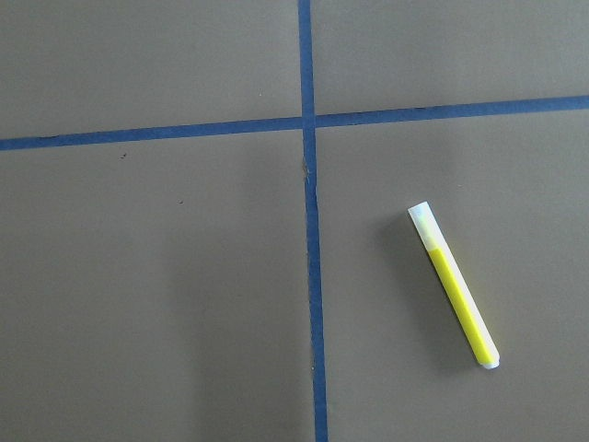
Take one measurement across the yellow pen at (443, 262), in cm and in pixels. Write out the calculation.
Real span: about 13.2 cm
Opposite edges: (417, 205), (493, 367)
Span in pixels = sqrt((493 - 417)^2 + (367 - 205)^2) = 179 px
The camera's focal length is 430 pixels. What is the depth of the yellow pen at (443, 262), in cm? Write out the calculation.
Depth = focal length * real span / span in pixels = 430 * 13.2 / 179 = 31.7 cm
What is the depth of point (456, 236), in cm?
33.1
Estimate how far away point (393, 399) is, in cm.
33.2
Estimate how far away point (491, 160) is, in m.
0.33
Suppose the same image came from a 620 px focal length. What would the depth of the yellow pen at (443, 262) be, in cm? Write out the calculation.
Depth = focal length * real span / span in pixels = 620 * 13.2 / 179 = 45.7 cm
